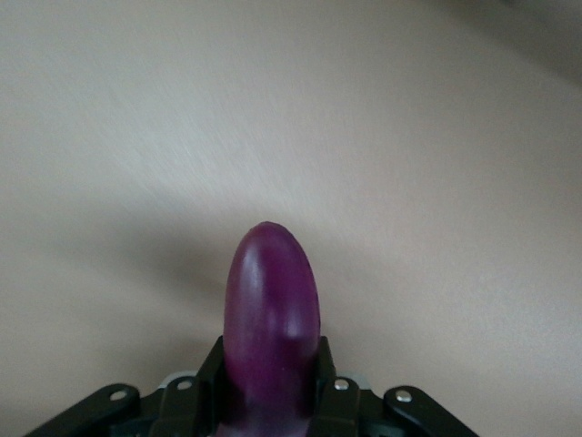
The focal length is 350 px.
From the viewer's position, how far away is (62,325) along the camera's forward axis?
0.183 m

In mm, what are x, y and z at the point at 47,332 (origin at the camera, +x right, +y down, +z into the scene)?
(-128, 57, 182)

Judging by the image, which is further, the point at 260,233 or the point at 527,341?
the point at 527,341

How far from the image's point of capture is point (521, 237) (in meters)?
0.225

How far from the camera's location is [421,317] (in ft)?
0.708

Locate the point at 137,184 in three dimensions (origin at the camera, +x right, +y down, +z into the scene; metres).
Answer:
(-0.083, -0.020, 0.186)

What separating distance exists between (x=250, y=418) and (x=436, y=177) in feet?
0.548

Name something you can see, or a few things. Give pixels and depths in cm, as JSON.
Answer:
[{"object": "eggplant", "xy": [272, 300], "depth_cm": 12.3}]

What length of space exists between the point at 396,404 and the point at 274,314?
0.155 ft

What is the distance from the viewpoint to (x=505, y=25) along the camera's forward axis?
0.216m

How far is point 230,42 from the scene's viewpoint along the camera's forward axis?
191 millimetres

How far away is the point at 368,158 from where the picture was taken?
206 millimetres

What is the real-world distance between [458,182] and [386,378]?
12.8 centimetres

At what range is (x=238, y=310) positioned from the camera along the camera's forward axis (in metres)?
0.127

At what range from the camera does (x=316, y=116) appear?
0.200m

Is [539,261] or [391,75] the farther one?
[539,261]

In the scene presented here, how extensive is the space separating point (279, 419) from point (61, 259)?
0.140m

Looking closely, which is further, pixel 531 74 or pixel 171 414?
pixel 531 74
